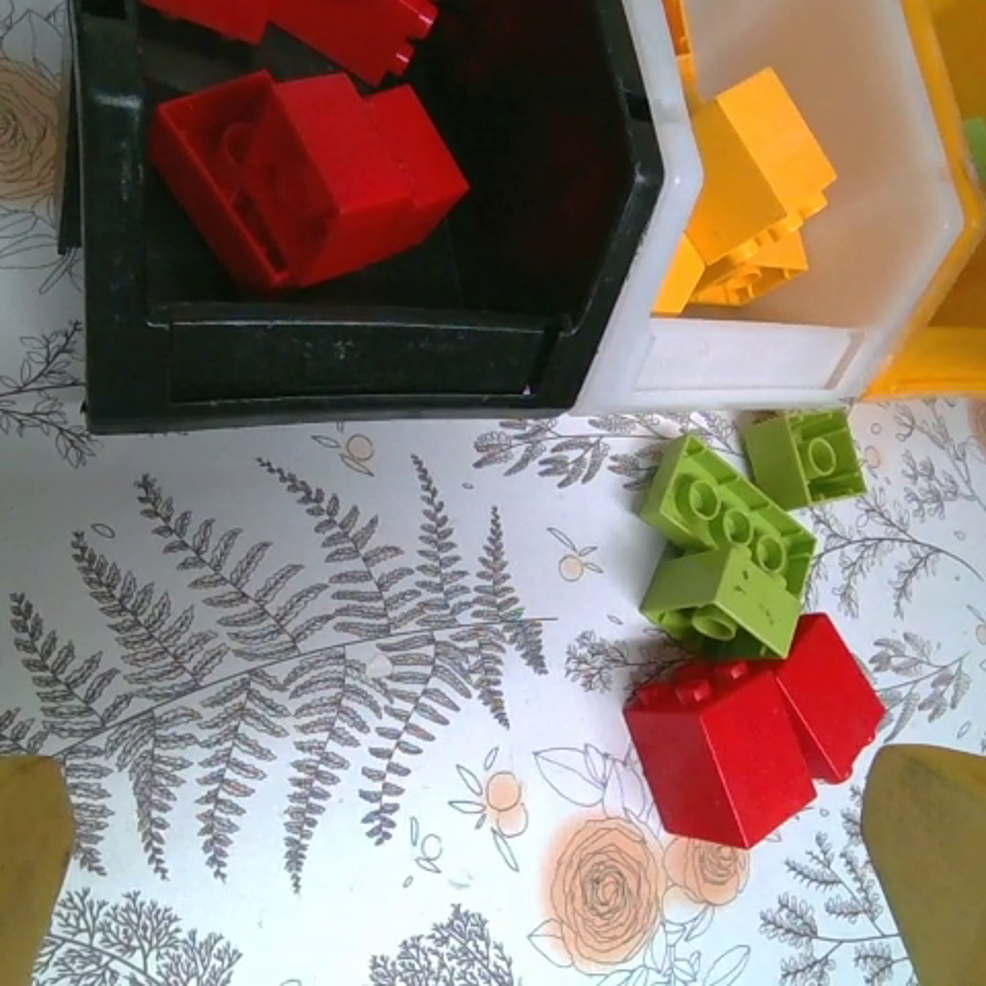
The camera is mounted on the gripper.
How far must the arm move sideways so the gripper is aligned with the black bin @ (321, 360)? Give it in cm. left 3.0 centimeters
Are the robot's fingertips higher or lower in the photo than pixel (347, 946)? higher
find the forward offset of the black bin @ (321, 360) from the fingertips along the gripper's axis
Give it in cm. about 10.1 centimeters
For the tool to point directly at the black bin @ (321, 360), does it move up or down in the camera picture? up
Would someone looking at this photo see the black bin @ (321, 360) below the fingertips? no
